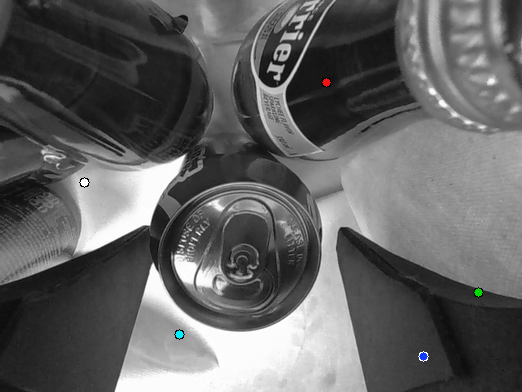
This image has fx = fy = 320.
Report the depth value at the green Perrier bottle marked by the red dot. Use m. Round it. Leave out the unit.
0.08
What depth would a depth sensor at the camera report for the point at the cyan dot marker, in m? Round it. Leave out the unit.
0.23
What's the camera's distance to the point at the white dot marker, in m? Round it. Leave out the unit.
0.20
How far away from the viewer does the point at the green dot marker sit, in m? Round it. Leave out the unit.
0.08
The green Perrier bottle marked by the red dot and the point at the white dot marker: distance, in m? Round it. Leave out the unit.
0.18
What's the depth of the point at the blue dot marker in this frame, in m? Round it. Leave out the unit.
0.07
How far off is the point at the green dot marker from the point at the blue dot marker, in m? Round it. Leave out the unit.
0.02
